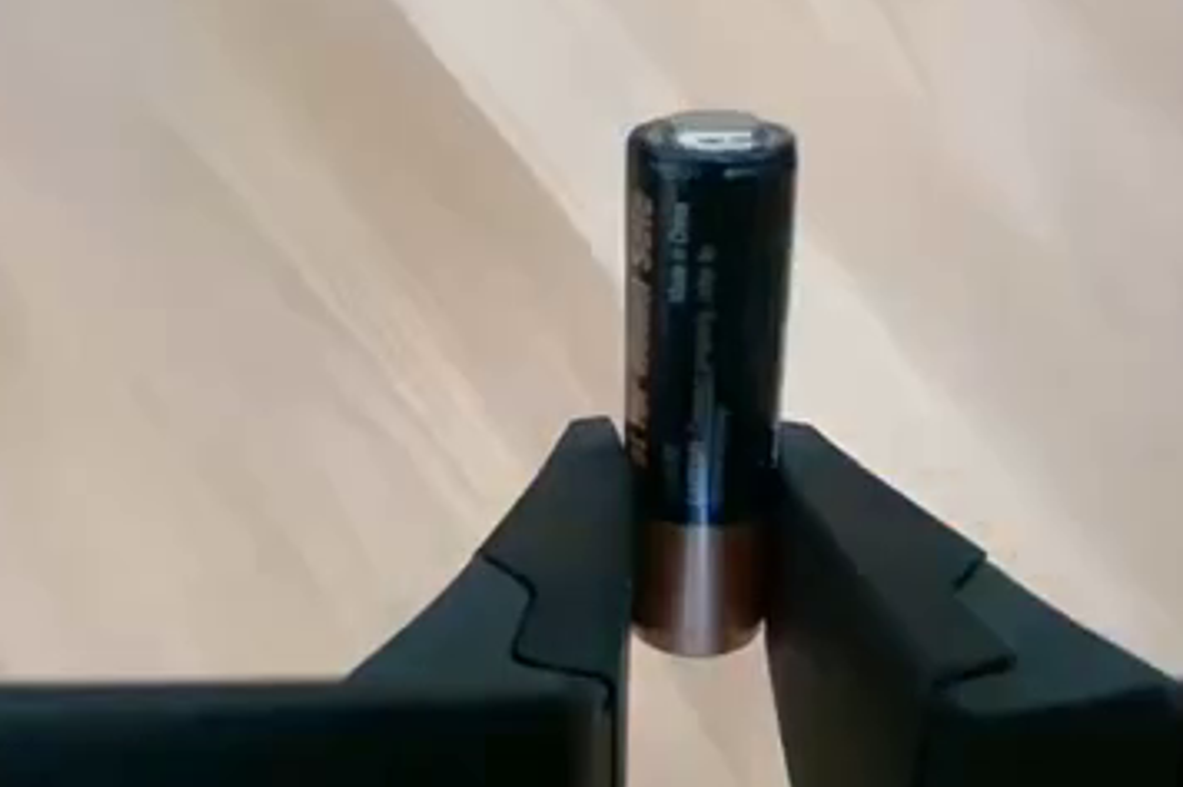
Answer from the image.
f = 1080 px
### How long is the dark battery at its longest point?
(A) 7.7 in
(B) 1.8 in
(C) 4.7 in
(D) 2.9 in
(B) 1.8 in

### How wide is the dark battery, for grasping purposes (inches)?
0.5 in

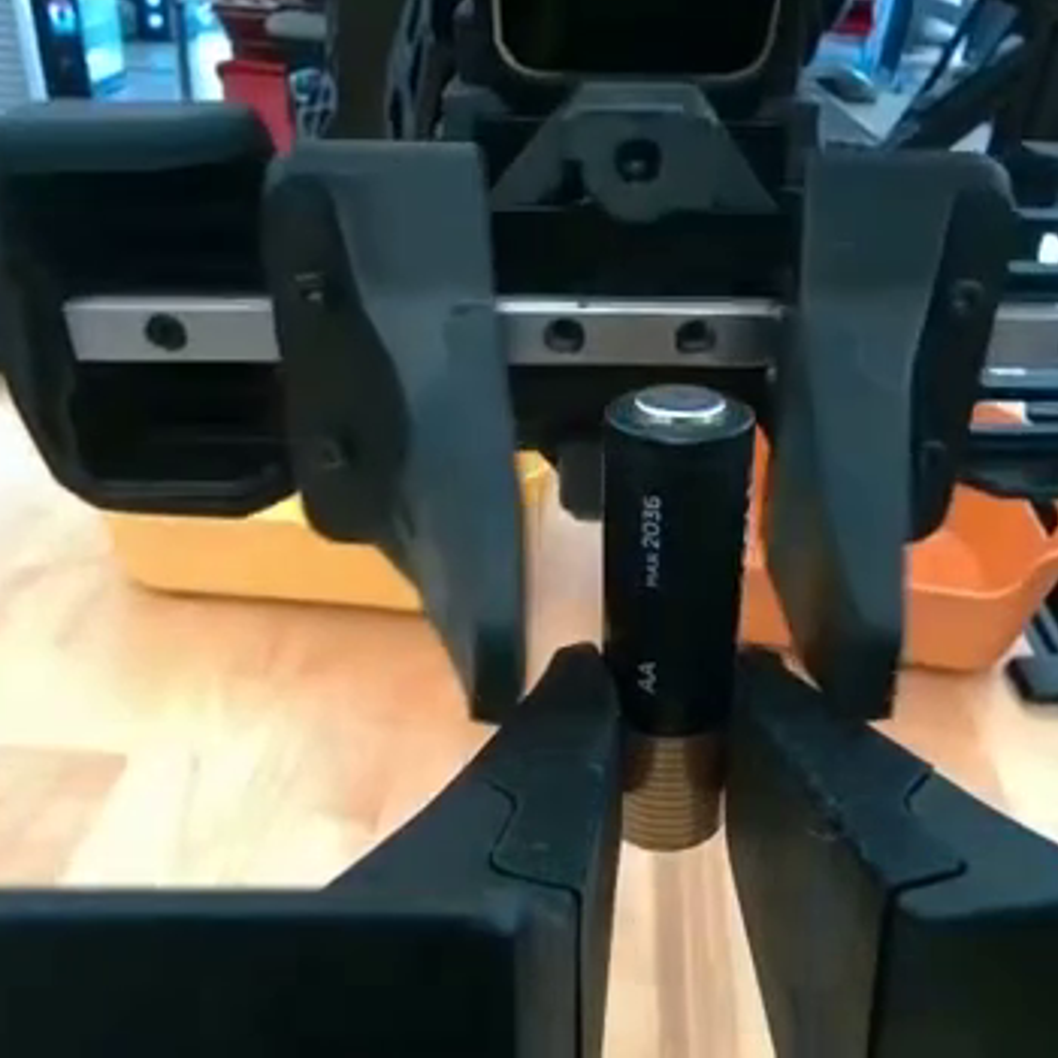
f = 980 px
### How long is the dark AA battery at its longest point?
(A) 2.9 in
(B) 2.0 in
(B) 2.0 in

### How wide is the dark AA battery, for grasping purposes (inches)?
0.5 in

